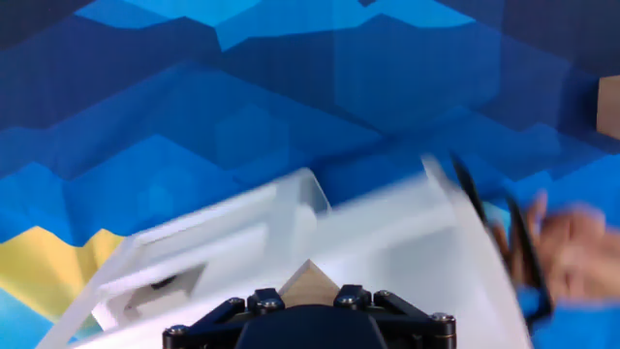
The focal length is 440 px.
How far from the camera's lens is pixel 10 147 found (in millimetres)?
447

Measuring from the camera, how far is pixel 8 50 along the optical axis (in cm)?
41.6

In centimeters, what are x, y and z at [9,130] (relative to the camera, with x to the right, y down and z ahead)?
(-30.8, -5.1, 44.2)

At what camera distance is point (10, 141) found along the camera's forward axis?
44.5cm

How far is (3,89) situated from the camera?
429 millimetres

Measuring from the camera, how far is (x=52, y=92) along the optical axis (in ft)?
1.401

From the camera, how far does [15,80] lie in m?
0.425

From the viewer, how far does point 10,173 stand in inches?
17.95

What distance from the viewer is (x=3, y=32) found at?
411mm

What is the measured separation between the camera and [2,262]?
50.1cm
